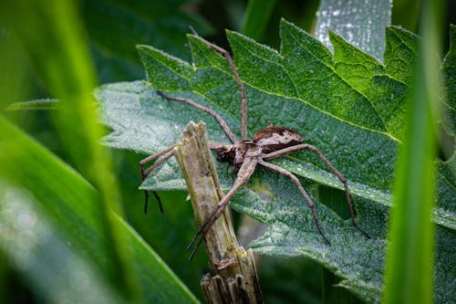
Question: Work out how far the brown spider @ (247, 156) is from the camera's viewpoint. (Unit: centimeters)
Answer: 13.7 centimeters

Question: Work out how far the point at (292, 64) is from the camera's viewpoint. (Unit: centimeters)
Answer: 13.7 centimeters

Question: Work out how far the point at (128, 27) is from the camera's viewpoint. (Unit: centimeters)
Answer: 18.5 centimeters

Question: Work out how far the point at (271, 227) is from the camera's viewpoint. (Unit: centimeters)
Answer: 12.3 centimeters

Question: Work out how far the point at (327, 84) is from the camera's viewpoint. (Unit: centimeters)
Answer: 13.6 centimeters

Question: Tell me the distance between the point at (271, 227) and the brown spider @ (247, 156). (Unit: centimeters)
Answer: 1.8 centimeters

